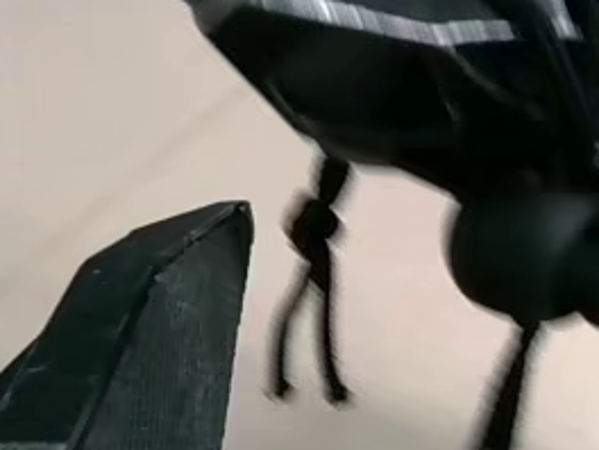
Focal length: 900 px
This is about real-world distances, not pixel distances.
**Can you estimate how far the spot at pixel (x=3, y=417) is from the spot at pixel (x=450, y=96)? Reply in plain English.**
Roughly 5.0cm.

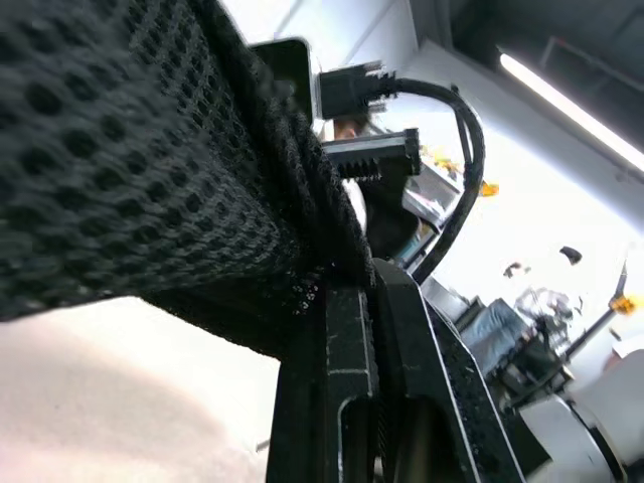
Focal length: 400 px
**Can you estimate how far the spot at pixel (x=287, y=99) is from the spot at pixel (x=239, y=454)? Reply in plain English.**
Roughly 31.0cm.

